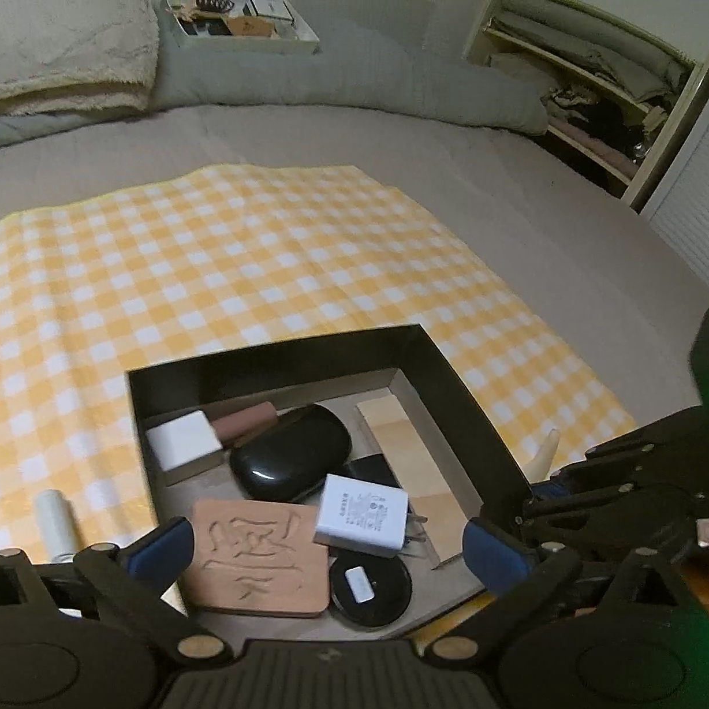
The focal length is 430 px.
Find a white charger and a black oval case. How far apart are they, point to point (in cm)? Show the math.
White charger: pixel (363, 513), depth ≈ 21.9 cm
Black oval case: pixel (291, 454), depth ≈ 25.0 cm
Difference across the image ≈ 4.8 cm
Depth difference = 25.0 − 21.9 = 3.1 cm
Distance = √(difference across the image² + depth difference²) = √(4.8² + 3.1²) = 5.7 cm
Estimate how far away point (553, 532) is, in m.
0.157
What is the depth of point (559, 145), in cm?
105.4
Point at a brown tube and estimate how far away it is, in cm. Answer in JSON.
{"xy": [246, 420], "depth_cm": 26.6}
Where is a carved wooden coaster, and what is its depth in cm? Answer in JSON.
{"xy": [254, 557], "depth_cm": 21.6}
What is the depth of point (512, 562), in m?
0.098
